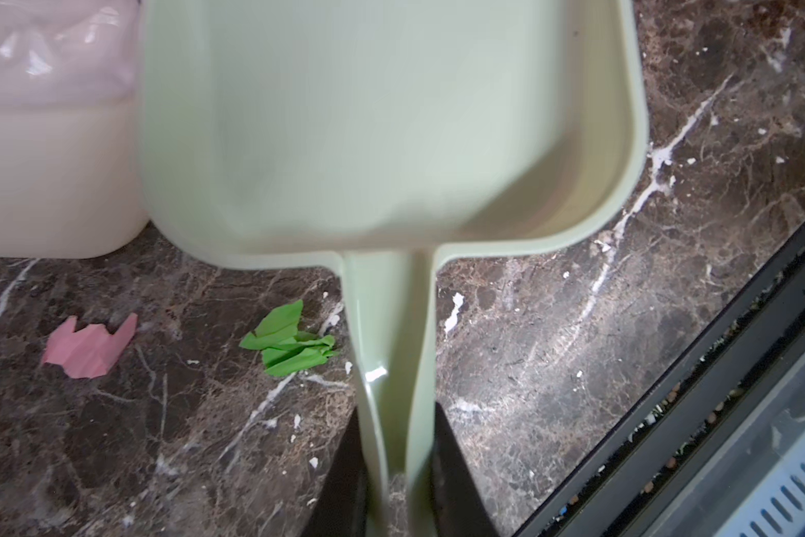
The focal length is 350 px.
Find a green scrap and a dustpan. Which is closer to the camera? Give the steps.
Green scrap: pixel (292, 350), depth ≈ 26.2 cm
Dustpan: pixel (395, 114), depth ≈ 10.9 cm
Compare the depths: 10.9 < 26.2
Closer to the camera: dustpan
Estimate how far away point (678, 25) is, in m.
0.316
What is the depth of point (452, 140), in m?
0.107
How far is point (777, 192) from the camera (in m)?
0.289
